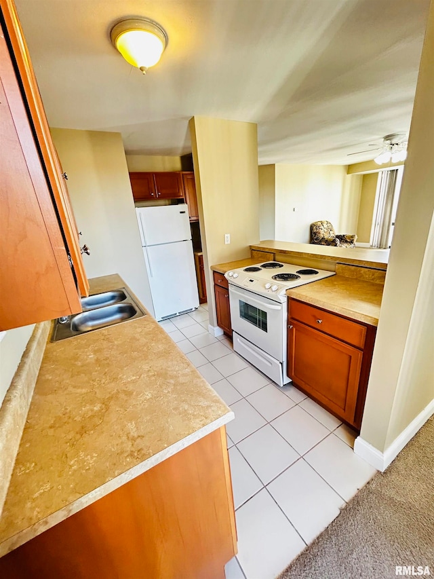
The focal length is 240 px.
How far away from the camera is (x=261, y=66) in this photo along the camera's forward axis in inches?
59.3

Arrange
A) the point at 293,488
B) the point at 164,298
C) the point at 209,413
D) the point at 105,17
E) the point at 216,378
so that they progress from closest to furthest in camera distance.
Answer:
the point at 209,413
the point at 105,17
the point at 293,488
the point at 216,378
the point at 164,298

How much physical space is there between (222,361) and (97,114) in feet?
8.21

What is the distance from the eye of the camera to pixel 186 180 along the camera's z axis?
346 cm

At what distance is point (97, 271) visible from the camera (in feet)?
8.92

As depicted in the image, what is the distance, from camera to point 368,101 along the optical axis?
2.23 m

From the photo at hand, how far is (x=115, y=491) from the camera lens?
615 mm

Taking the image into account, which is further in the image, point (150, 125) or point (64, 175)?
point (150, 125)

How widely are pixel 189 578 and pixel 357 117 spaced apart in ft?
12.6

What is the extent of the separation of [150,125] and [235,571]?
10.5ft

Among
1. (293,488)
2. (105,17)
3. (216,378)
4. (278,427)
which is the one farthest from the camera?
(216,378)

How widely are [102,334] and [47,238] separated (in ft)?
2.95

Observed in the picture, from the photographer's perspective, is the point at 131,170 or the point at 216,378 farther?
the point at 131,170

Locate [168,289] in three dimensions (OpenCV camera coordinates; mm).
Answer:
(-692, 0, 3391)

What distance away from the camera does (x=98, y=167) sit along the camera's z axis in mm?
2520

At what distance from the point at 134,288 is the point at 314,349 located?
223cm

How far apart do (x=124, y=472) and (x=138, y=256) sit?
2.62 m

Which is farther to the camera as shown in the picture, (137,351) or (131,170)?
(131,170)

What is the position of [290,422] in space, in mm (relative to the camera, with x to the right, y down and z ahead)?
(524, 947, 1693)

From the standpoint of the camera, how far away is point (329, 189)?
660cm

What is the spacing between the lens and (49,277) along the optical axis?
556 millimetres

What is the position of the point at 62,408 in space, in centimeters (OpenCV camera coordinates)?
(-53, 41, 81)

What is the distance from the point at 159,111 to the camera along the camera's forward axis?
2051 mm
